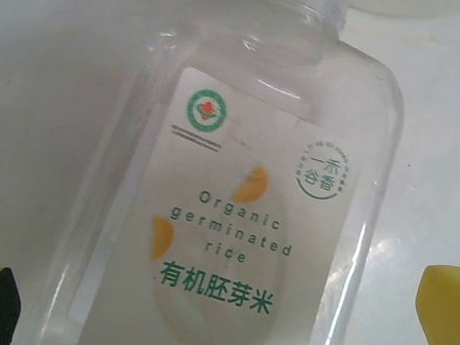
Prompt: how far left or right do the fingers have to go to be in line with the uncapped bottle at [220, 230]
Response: Right by 0.1 cm

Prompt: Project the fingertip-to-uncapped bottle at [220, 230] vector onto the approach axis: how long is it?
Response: 0.9 cm

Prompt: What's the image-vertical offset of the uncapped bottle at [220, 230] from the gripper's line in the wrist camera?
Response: Up by 0.9 cm

